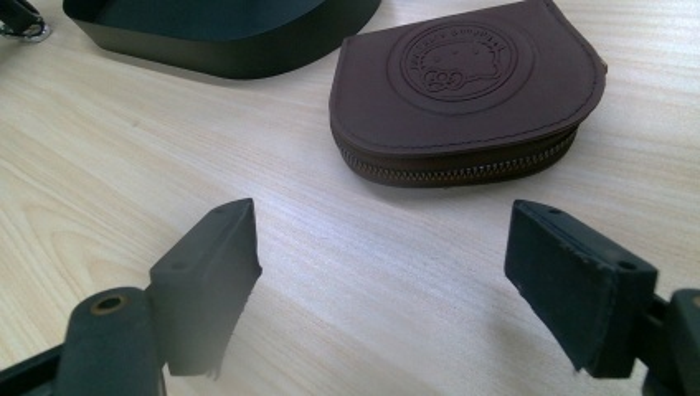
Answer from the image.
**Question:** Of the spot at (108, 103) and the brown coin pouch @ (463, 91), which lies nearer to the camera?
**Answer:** The brown coin pouch @ (463, 91).

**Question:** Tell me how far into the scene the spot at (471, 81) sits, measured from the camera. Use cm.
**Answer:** Roughly 14.6 centimetres.

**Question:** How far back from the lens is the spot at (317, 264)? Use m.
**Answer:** Roughly 0.151 metres.

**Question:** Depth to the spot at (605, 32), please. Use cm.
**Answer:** Roughly 17.4 centimetres.

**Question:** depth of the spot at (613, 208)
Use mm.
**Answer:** Roughly 132 millimetres.

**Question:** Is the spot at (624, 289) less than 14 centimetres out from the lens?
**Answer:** Yes.

